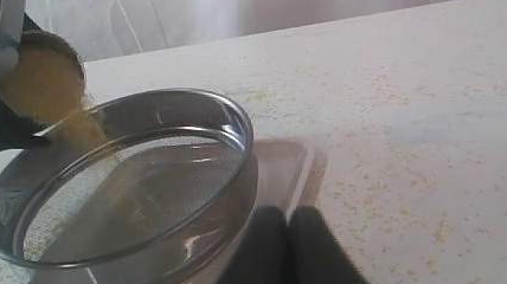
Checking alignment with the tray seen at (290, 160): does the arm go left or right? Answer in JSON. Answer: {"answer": "right"}
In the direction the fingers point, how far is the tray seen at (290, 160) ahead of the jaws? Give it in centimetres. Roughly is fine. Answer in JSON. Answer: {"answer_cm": 34}
